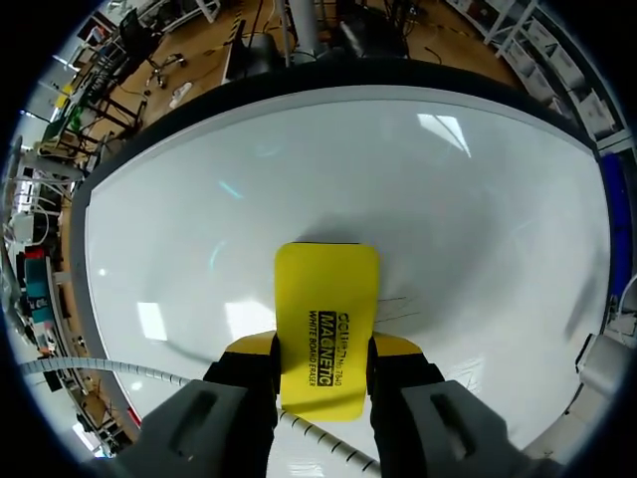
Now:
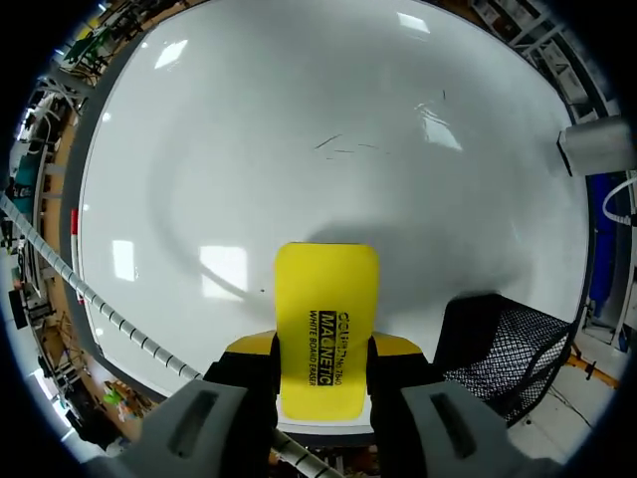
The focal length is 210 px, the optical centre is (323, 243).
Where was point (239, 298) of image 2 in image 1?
out of view
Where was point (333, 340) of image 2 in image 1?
moved
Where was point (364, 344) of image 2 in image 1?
on the gripper
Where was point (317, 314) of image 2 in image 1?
moved
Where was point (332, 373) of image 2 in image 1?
moved
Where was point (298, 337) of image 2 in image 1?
moved
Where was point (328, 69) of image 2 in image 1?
hidden
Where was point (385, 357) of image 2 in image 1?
on the gripper
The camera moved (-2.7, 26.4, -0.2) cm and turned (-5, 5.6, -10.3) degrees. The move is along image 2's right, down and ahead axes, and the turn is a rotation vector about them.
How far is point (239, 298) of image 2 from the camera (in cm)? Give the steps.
In image 1: out of view, so can't triangulate
Depth by eye ≈ 14.4 cm
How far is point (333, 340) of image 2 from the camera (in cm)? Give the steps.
In image 1: it moved, so can't triangulate
Depth by eye ≈ 8.8 cm
